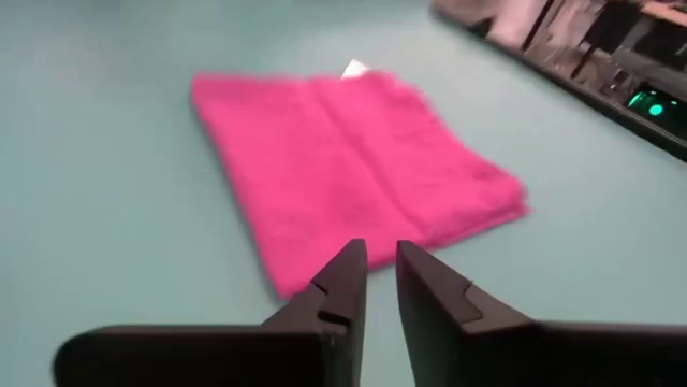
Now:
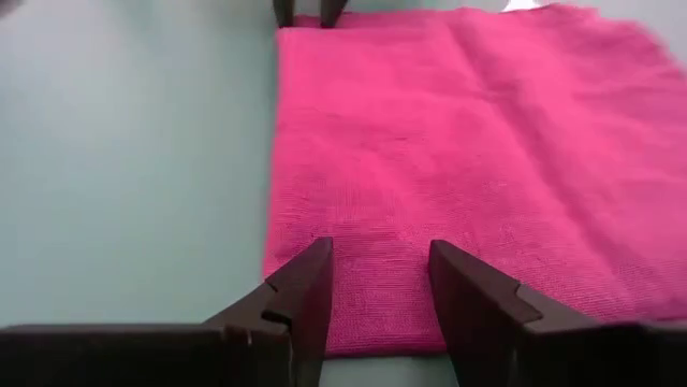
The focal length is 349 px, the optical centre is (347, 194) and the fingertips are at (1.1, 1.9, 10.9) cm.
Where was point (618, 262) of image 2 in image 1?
[418, 224]
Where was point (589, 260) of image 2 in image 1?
[406, 226]
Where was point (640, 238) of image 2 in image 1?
[427, 211]
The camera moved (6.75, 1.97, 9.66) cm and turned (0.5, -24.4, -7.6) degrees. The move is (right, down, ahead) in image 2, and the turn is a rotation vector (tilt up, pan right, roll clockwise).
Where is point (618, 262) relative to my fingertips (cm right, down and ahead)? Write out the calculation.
In image 1: (418, 224)
Lens distortion: small, but there's too little parallax to triangulate reliably
Estimated depth ≈ 11.6 cm
Right of the camera = (x − centre x) × depth / focal length = (618 − 347) × 11.6 / 349 = 9.0 cm
Down from the camera = (y − centre y) × depth / focal length = (262 − 194) × 11.6 / 349 = 2.3 cm
Offset = (right, down, depth) − fingertips = (9.0, 2.3, 11.6) − (1.1, 1.9, 10.9) = (7.9, 0.4, 0.7) cm
Between the fingers? no
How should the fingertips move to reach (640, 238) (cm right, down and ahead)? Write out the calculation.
In image 1: (427, 211)
Lens distortion: small, but there's too little parallax to triangulate reliably
Estimated depth ≈ 12.2 cm
Right of the camera ≈ 10.4 cm
Down from the camera ≈ 1.6 cm
Offset = (right, down, depth) − fingertips = (10.4, 1.6, 12.2) − (1.1, 1.9, 10.9) = (9.3, -0.3, 1.3) cm
Between the fingers? no
